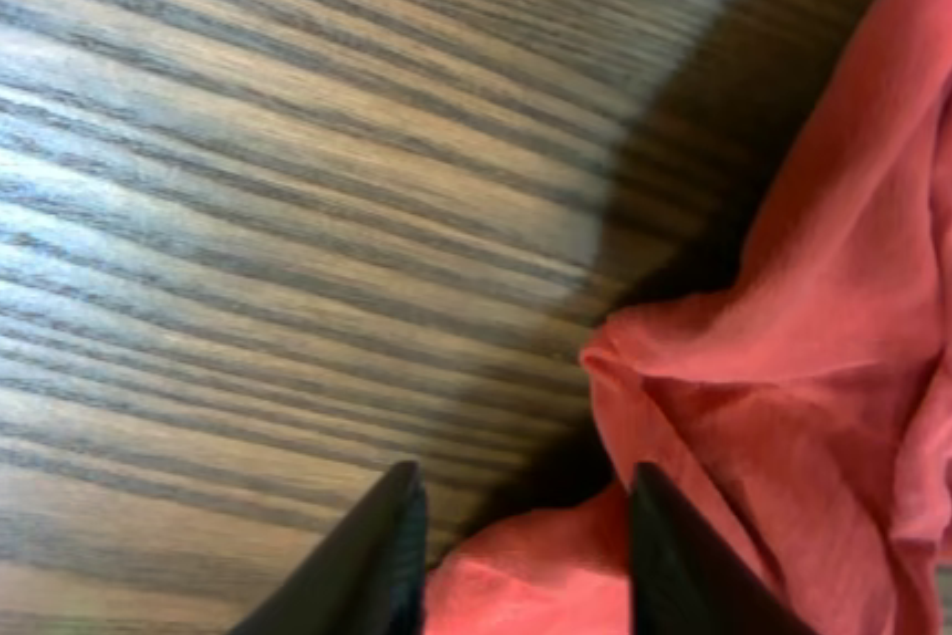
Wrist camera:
Query: Where along the depth axis is the red T-shirt near (946, 394), counting from the camera? Reply in plain English.
Result: That's 14.8 cm.
Query: In the left-right direction, how far is the red T-shirt near (946, 394) from the fingers? Reply in plain English.
Result: For the red T-shirt near (946, 394): 8.7 cm to the right.
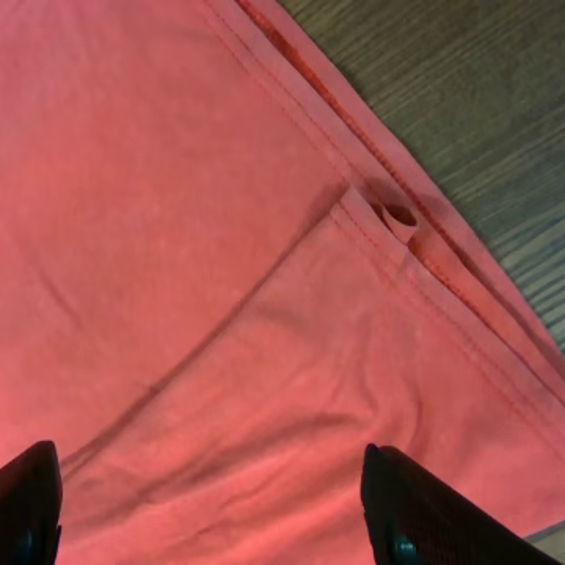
Query: Where along the depth axis is the red fabric near (65, 251), counting from the camera? Reply in plain English.
Result: That's 25.2 cm.
Query: In the left-right direction, how far is the red fabric near (65, 251) from the fingers? Reply in plain English.
Result: For the red fabric near (65, 251): 7.9 cm to the left.
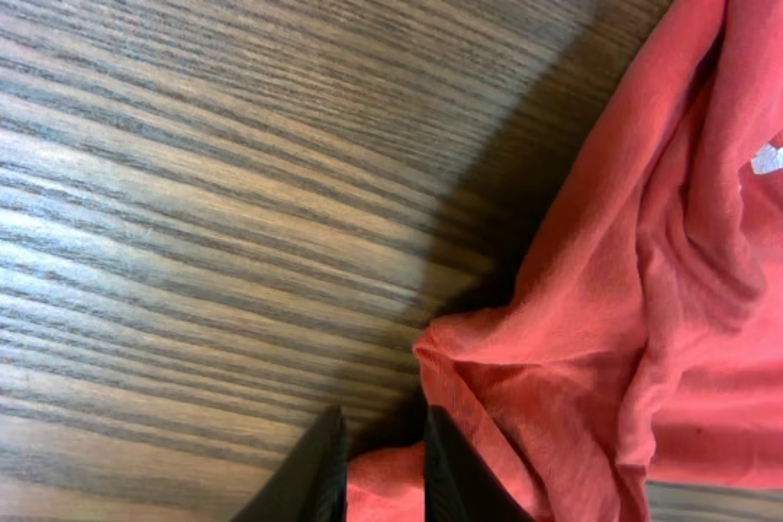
Query: Where along the depth axis is the red T-shirt near (657, 367), counting from the camera? Reply in plain English.
Result: That's 14.8 cm.
Query: In the left-right direction, how far is the red T-shirt near (657, 367) from the fingers? Reply in plain English.
Result: For the red T-shirt near (657, 367): 8.6 cm to the right.
